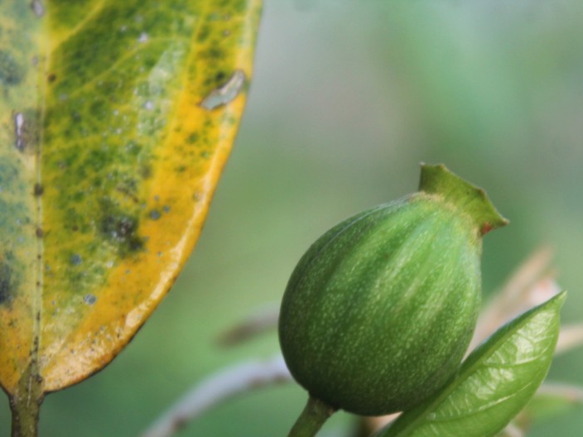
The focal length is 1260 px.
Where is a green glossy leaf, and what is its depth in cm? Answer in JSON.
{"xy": [469, 404], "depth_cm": 12.4}
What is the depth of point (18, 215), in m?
0.127
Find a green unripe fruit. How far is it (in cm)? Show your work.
Location: (389, 298)
Edge pixels: (315, 397), (471, 184)
Span in pixels = √((471 − 315)² + (397 − 184)²) = 264 px
Physical span ≈ 2.5 cm
Depth = focal length × physical span / span in pixels = 1260 × 2.5 / 264 = 11.9 cm
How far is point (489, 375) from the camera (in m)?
0.123
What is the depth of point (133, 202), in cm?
13.0
